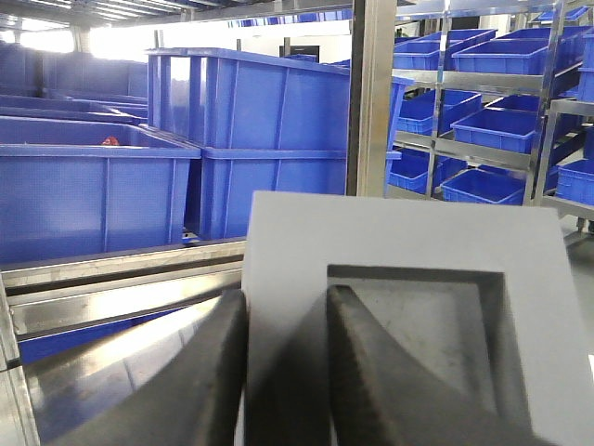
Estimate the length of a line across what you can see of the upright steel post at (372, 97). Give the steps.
Real size ≈ 6.8 cm
Opposite edges: (350, 97), (389, 98)
Size in pixels = √((389 − 350)² + (98 − 97)²) = 39 px
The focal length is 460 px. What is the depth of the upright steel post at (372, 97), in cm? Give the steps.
Depth = focal length × real size / size in pixels = 460 × 6.8 / 39 = 80.2 cm
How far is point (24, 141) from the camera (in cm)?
94.0
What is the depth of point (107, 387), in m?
0.516
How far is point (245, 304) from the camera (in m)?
0.115
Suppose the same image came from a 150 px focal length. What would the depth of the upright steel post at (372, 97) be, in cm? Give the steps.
Depth = focal length × real size / size in pixels = 150 × 6.8 / 39 = 26.2 cm
